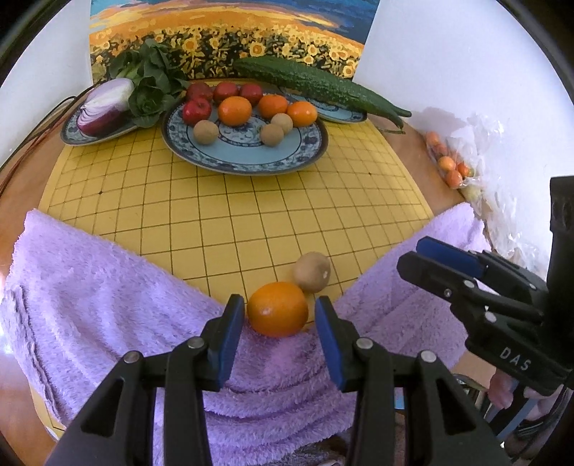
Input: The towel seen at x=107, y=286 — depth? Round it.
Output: 11 centimeters
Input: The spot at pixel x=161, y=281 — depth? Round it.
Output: 12 centimeters
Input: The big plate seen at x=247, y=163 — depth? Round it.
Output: 19 centimeters
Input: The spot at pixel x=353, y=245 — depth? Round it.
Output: 18 centimeters
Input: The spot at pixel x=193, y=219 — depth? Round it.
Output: 16 centimeters
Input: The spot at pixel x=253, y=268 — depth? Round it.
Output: 15 centimeters
